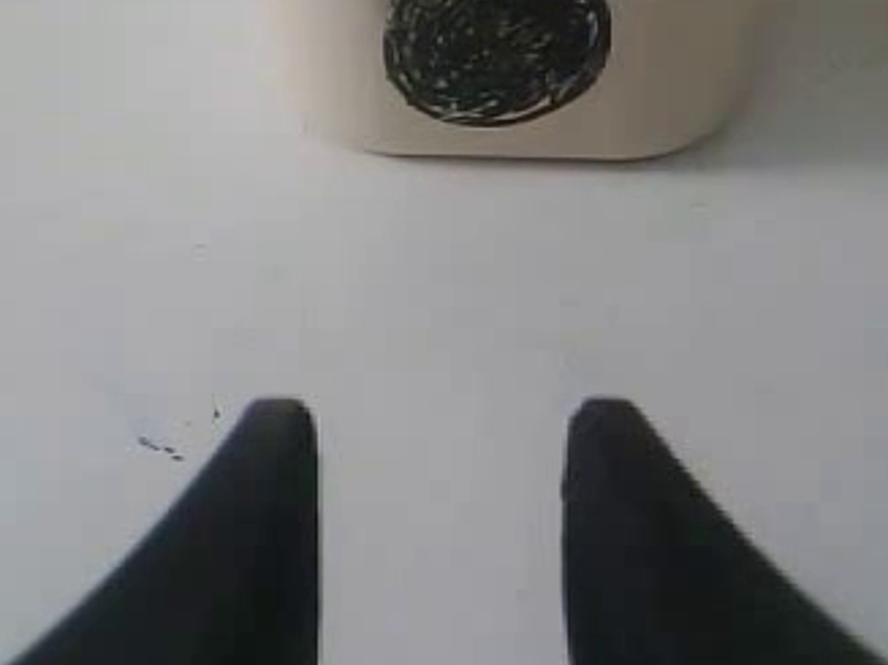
In the pointing direction, the distance still to close between the jaws and the circle-marked bin seen at (x=438, y=33) is twenty-eight centimetres.
